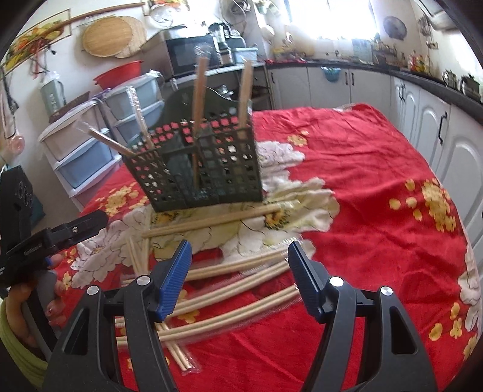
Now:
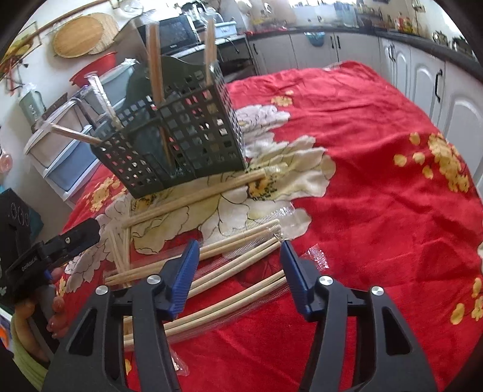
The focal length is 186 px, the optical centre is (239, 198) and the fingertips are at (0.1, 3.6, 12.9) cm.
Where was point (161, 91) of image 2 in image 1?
[200, 122]
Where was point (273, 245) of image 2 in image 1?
[283, 267]
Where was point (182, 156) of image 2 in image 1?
[210, 182]
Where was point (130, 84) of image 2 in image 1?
[166, 106]
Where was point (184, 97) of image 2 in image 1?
[222, 132]
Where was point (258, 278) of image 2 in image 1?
[269, 292]
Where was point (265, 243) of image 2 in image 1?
[277, 265]
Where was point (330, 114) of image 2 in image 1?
[339, 158]
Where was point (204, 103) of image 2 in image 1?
[238, 141]
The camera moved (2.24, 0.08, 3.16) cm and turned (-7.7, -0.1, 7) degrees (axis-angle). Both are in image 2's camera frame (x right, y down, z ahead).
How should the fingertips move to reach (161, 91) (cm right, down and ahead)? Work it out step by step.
In image 1: (200, 122)
Lens distortion: too large to triangulate
Depth by eye ≈ 15.4 cm
Right of the camera ≈ -8.0 cm
Down from the camera ≈ -11.0 cm
From the fingertips = (right, down, depth) - fingertips = (-8.0, -11.0, 15.4) - (0.1, 3.6, 12.9) = (-8.1, -14.6, 2.5) cm
Between the fingers? no
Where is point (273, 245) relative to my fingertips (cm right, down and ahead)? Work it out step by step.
In image 1: (283, 267)
Lens distortion: too large to triangulate
Depth by eye ≈ 14.0 cm
Right of the camera ≈ 2.6 cm
Down from the camera ≈ 3.7 cm
From the fingertips = (right, down, depth) - fingertips = (2.6, 3.7, 14.0) - (0.1, 3.6, 12.9) = (2.5, 0.1, 1.1) cm
Between the fingers? maybe
